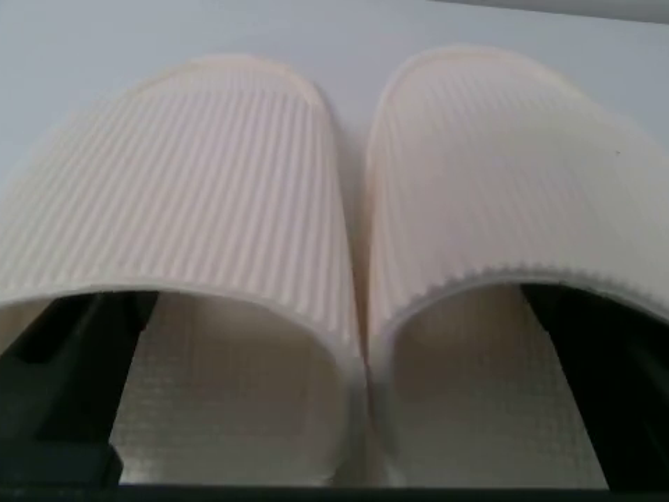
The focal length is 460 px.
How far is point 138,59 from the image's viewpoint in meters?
0.203

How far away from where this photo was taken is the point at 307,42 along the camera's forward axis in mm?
211

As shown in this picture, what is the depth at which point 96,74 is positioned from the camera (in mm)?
199

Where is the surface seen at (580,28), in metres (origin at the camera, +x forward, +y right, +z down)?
(0.215, 0.113, -0.102)

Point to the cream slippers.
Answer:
(216,209)

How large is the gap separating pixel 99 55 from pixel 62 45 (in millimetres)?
20

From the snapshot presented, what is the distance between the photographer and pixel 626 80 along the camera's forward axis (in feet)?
0.673

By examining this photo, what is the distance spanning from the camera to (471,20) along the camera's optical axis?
216 mm

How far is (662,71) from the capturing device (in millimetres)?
208

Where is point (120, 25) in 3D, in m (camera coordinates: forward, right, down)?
(0.213, -0.103, -0.108)

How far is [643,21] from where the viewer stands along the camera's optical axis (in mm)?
217

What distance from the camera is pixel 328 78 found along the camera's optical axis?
200 millimetres
